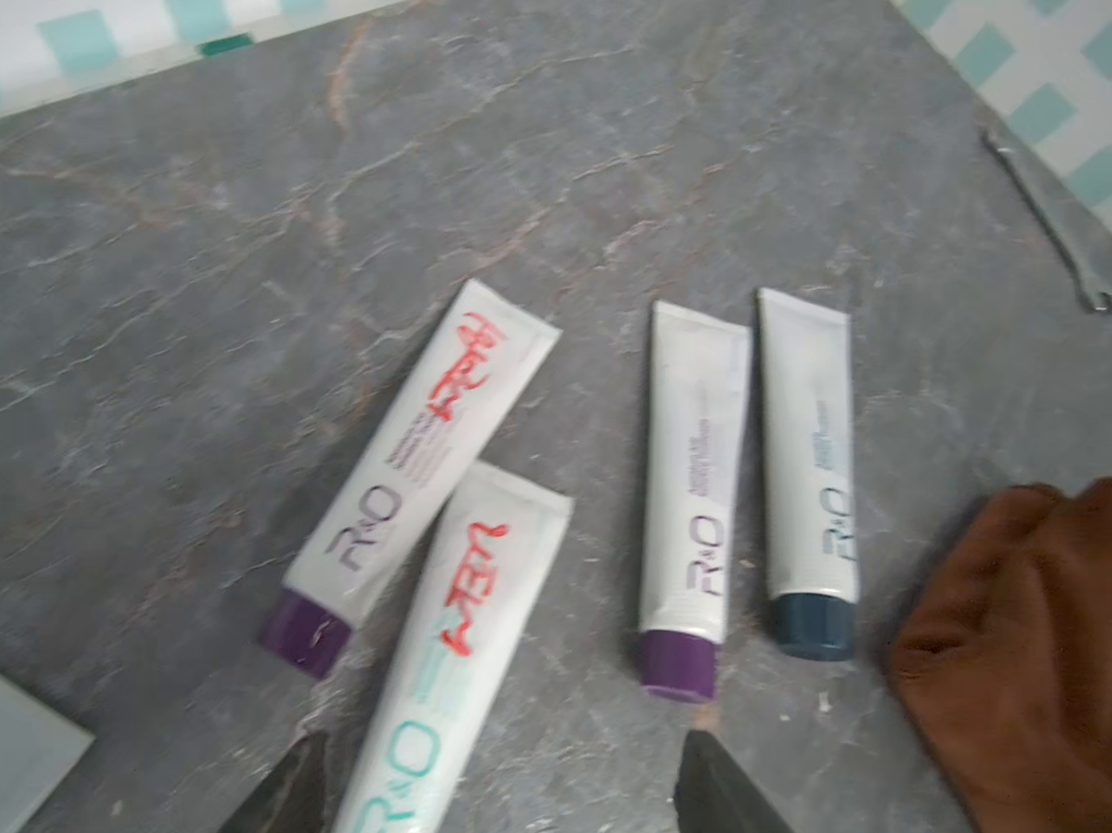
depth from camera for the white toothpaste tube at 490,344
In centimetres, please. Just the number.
23.0
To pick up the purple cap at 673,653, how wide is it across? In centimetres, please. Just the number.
2.5
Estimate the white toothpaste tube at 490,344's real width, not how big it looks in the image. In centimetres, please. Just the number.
3.3
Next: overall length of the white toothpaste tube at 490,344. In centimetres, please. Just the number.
16.1
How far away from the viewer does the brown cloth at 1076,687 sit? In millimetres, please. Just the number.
215
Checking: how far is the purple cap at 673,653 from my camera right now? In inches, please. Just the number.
7.5
